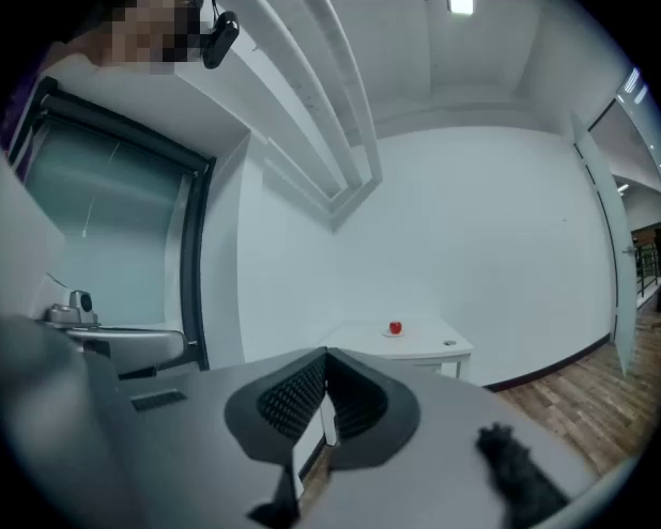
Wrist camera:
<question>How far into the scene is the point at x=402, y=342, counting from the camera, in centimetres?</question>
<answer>76.2</answer>
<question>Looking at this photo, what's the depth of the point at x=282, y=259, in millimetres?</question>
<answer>792</answer>
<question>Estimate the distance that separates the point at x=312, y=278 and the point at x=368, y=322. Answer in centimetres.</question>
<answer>61.8</answer>
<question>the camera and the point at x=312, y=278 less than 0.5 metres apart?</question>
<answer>nope</answer>
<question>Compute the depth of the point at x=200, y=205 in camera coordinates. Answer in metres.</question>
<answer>0.588</answer>
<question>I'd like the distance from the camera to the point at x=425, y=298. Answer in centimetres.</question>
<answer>111.8</answer>
